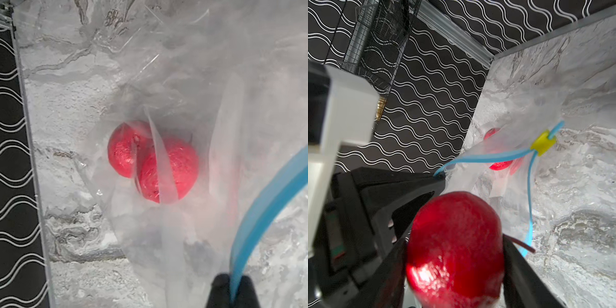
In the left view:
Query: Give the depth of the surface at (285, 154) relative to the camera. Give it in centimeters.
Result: About 29.5 centimeters.
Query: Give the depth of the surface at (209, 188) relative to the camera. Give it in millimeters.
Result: The camera is 346 millimeters from the surface at (209, 188).
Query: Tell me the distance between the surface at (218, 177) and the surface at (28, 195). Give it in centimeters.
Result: Straight line: 34.1 centimeters.
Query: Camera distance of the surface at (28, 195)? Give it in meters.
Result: Roughly 0.563 meters.
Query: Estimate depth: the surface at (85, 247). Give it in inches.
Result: 17.7 inches from the camera.
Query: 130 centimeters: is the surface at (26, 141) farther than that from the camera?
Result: No
